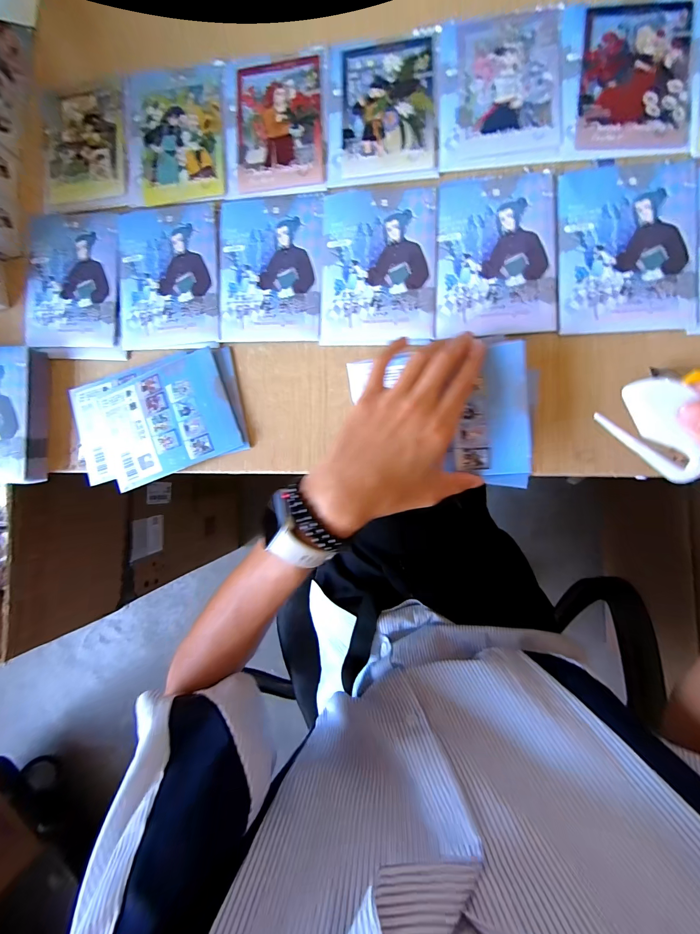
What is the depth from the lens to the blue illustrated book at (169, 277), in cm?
36.2
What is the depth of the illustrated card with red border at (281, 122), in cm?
35.2
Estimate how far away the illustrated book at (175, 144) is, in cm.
36.5
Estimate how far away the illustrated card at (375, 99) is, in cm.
34.0
